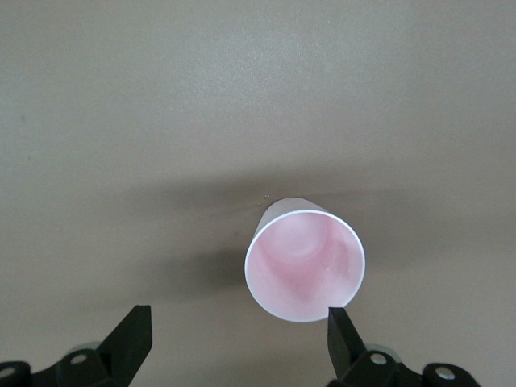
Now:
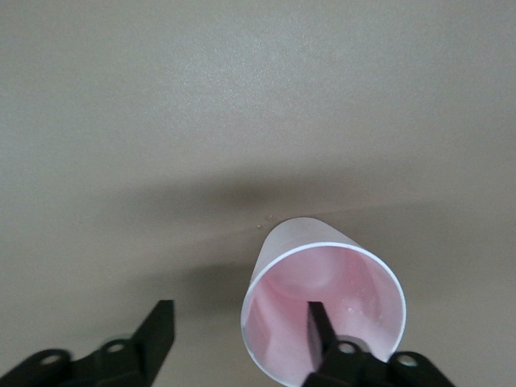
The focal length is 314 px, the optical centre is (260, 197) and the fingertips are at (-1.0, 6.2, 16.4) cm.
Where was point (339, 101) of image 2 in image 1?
[326, 105]
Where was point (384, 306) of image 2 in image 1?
[351, 263]
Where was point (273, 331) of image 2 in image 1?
[267, 281]
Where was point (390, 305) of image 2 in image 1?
[355, 261]
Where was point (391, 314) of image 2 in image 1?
[355, 267]
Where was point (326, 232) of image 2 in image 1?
[311, 206]
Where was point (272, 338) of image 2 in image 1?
[267, 286]
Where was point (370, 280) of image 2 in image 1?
[343, 244]
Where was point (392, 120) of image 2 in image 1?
[368, 122]
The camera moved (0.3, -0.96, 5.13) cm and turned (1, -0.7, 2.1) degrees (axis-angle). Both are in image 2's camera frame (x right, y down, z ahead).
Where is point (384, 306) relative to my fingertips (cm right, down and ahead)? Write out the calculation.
Match in image 1: (351, 263)
Lens distortion: small
Corrected for the turn = (351, 263) rotated by (-1, 0.7, -2.1) degrees = (358, 266)
Disparity in y = 266 - 306 = -40 px
Pixels from centre = 266 - 197 = 69 px
Depth = (focal length × move down - pixels from centre × move ahead) / disparity = (314 × (-0.96) - 69 × 5.13) / (-40) = (-301.44 - 353.97) / (-40) = -655.41 / (-40) = 16.4 cm
Right of the camera ≈ 6.6 cm
Down from the camera ≈ 5.8 cm
Offset = (right, down, depth) - fingertips = (6.6, 5.8, 16.4) - (-1.0, 6.2, 16.4) = (7.6, -0.4, 0.0) cm
Would the fingertips close on that exact spot? no
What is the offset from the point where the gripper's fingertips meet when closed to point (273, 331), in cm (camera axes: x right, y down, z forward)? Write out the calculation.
Match in image 1: (267, 281)
Lens distortion: small
Corrected for the turn = (267, 281) rotated by (-1, 0.7, -2.1) degrees = (274, 287)
Disparity in y = 287 - 331 = -44 px
Pixels from centre = 287 - 197 = 90 px
Depth = (focal length × move down - pixels from centre × move ahead) / disparity = (314 × (-0.96) - 90 × 5.13) / (-44) = (-301.44 - 461.7) / (-44) = -763.14 / (-44) = 17.3 cm
Right of the camera = (x - centre x) × depth / focal length = (273 - 260) × 17.3 / 314 = 0.7 cm
Down from the camera = (y - centre y) × depth / focal length = (331 - 197) × 17.3 / 314 = 7.4 cm
Offset = (right, down, depth) - fingertips = (0.7, 7.4, 17.3) - (-1.0, 6.2, 16.4) = (1.7, 1.2, 0.9) cm
Would the fingertips close on that exact spot? maybe
